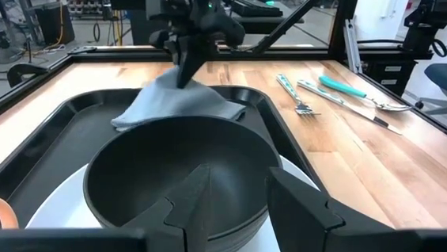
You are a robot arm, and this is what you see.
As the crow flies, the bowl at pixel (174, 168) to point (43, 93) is 0.42m.
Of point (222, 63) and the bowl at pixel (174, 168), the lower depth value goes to the bowl at pixel (174, 168).
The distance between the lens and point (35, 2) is 3.42m.
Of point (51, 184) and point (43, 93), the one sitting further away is point (43, 93).
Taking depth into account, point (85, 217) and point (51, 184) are 0.10m apart.
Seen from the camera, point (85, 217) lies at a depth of 0.23m.
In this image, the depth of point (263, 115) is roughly 0.43m.
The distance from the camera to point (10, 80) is 0.54m.
